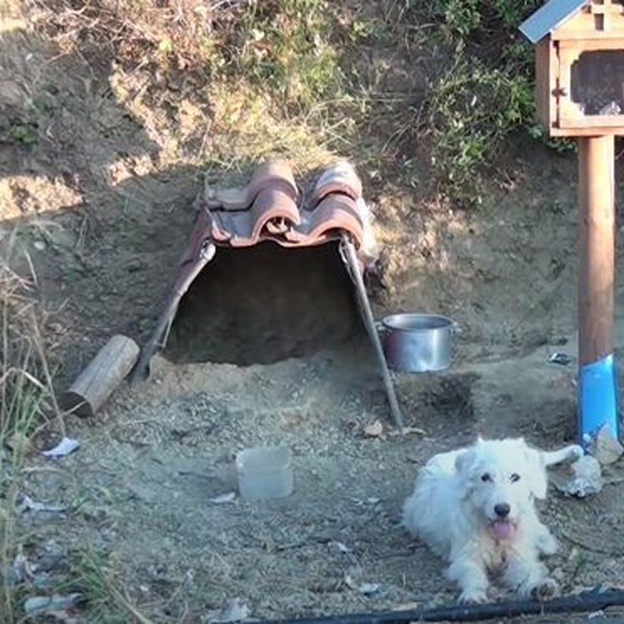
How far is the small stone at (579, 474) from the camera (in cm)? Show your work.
Edge pixels: (554, 481), (603, 481)
Real size: about 21.6 cm
Size in pixels = 603 - 554 = 49 px
Focal length: about 1380 px
Depth = focal length * real size / size in pixels = 1380 * 21.6 / 49 = 608.3 cm
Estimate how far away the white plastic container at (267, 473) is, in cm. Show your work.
Edge pixels: (235, 472), (293, 472)
Real size: about 25.0 cm
Size in pixels = 293 - 235 = 58 px
Depth = focal length * real size / size in pixels = 1380 * 25.0 / 58 = 594.8 cm
